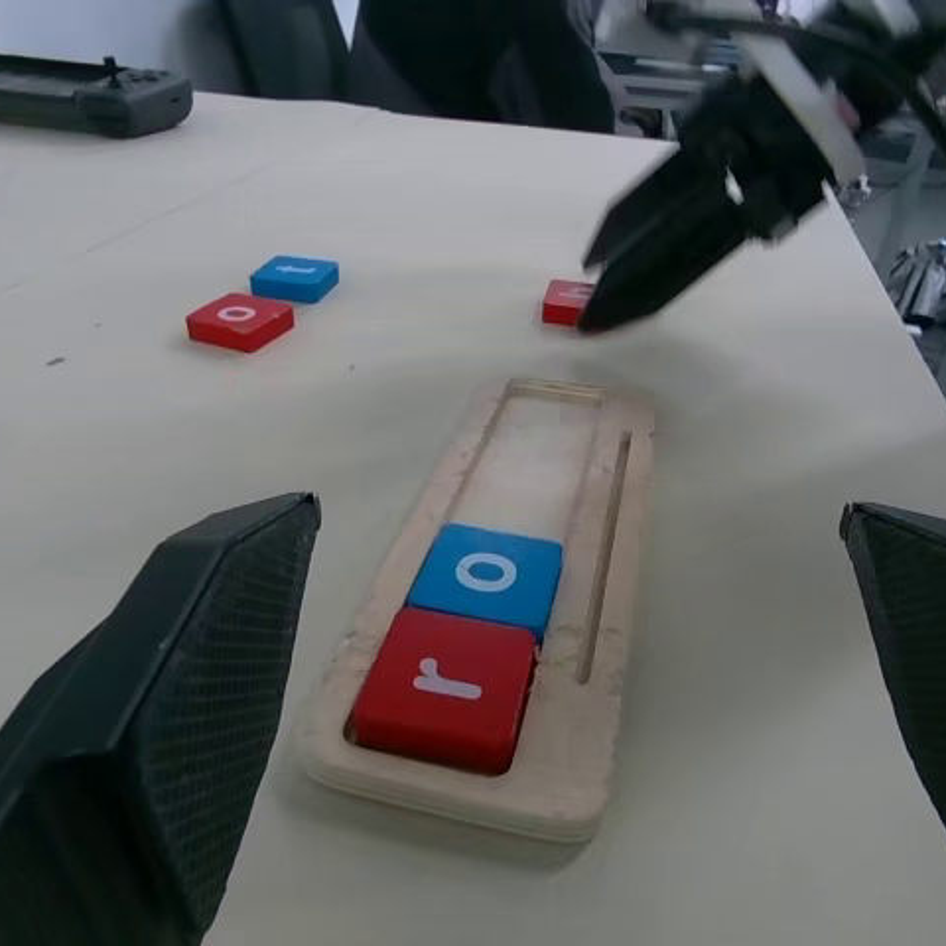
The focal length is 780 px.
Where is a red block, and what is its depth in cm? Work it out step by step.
Pixel: (442, 694)
Edge pixels: (370, 673), (522, 705)
Apparent span = √((522 − 370)² + (705 − 673)²) = 155 px
Real span ≈ 3.2 cm
Depth = focal length × real span ÷ apparent span = 780 × 3.2 ÷ 155 = 16.1 cm
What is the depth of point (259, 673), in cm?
8.2
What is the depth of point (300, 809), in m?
0.152
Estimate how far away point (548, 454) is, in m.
0.257
